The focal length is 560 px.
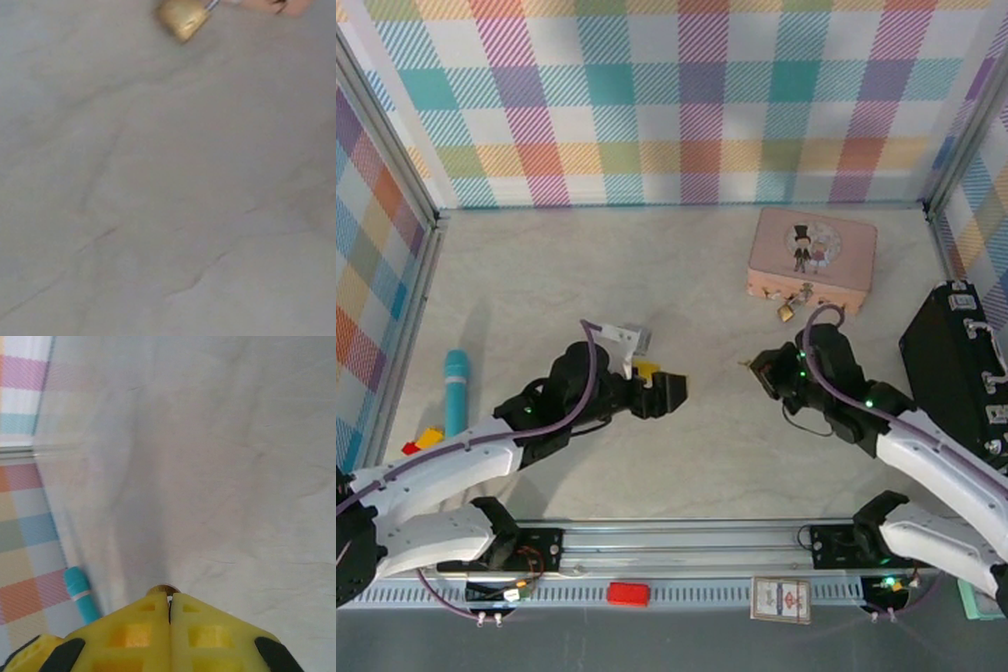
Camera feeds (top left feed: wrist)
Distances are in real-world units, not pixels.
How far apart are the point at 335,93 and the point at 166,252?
238 mm

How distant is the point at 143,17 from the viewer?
0.409 m

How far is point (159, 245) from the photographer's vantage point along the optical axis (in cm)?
31.1

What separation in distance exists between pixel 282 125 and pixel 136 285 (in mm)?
182

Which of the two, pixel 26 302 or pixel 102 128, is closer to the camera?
pixel 26 302

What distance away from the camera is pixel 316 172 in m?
0.400

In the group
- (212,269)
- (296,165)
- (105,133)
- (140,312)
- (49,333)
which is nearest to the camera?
(49,333)

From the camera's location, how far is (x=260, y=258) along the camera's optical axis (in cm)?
33.5

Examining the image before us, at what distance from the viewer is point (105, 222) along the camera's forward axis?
1.000 feet

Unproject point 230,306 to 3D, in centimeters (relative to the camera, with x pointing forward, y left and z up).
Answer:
(30.7, -3.5, -7.7)

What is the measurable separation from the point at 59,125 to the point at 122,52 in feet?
0.264

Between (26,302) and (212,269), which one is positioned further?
(212,269)

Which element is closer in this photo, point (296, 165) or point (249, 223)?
point (249, 223)

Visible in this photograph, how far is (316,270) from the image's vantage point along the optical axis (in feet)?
1.142

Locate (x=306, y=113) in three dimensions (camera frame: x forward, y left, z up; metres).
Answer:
(0.434, -0.108, 0.043)

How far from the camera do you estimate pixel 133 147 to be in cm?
34.1

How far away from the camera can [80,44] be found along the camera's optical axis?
368 millimetres

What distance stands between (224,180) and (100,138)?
0.081 metres

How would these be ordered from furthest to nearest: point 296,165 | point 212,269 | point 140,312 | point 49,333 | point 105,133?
1. point 296,165
2. point 105,133
3. point 212,269
4. point 140,312
5. point 49,333

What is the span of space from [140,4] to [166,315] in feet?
0.752

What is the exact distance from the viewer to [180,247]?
315 millimetres

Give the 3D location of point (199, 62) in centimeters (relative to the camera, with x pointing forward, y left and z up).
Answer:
(41.0, -2.3, 7.5)

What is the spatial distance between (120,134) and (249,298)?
0.121 m
